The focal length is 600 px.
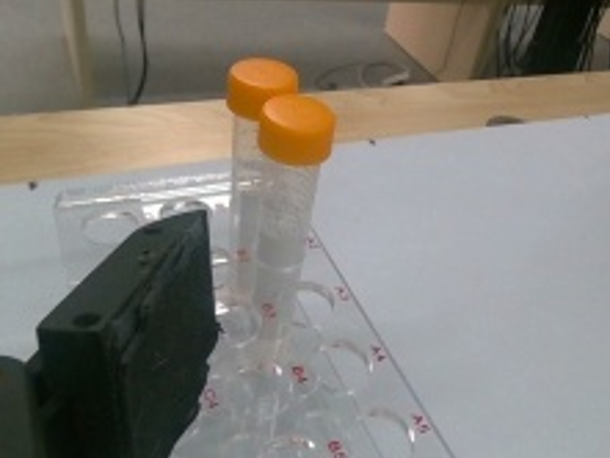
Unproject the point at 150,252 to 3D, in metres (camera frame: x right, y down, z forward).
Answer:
(-0.021, 0.003, 0.086)

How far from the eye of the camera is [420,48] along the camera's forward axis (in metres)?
2.11

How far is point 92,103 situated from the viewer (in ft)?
5.14

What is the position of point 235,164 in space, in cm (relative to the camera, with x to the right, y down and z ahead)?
(-2.1, -2.1, 19.4)

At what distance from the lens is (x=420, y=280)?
296 millimetres

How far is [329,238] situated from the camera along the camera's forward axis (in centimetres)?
31.1

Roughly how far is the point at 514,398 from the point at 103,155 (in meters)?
0.27

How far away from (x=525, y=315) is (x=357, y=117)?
0.22 m

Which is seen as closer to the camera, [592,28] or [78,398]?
[78,398]

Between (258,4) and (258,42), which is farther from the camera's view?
(258,4)

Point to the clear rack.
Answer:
[327,448]

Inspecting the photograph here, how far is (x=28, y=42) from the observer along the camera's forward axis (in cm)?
186.6

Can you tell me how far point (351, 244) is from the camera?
0.31 meters

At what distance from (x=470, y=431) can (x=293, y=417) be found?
111 mm

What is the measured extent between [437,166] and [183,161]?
0.524 ft

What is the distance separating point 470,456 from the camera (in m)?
0.22

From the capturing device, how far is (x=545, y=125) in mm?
442

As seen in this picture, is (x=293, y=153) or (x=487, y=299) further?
(x=487, y=299)
